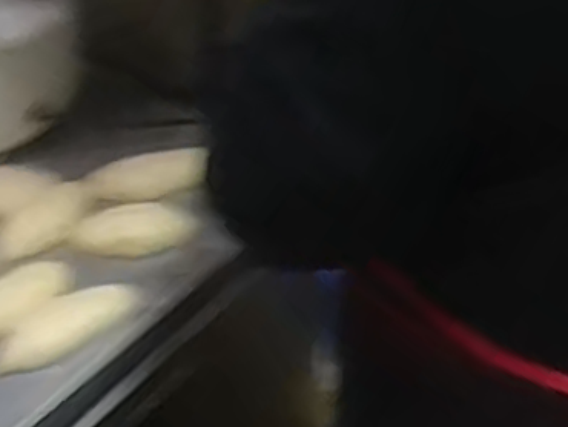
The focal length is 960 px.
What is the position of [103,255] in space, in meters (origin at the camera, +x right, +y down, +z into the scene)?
(-0.174, 0.040, 0.918)

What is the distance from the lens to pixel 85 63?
105.8 cm

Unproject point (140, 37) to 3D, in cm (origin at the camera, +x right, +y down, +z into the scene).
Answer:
(-16.0, -19.6, 105.8)

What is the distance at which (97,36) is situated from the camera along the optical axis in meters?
1.039

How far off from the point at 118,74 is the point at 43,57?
0.304ft

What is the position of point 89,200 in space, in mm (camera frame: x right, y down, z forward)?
(-199, -14, 974)

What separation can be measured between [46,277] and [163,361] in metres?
0.141

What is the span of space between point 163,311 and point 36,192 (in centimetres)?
19.7

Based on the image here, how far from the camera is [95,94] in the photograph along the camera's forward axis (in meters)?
1.089

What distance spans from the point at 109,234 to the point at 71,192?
0.085 m

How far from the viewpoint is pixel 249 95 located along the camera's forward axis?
20.48 inches

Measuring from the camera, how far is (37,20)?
0.982 m

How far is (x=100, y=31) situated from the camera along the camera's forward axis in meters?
1.036

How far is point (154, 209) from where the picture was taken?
0.969 metres

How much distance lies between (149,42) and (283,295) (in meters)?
0.319

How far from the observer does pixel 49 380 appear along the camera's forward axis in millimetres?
837

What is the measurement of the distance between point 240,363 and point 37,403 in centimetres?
26.9

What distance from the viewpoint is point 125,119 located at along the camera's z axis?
112.4cm
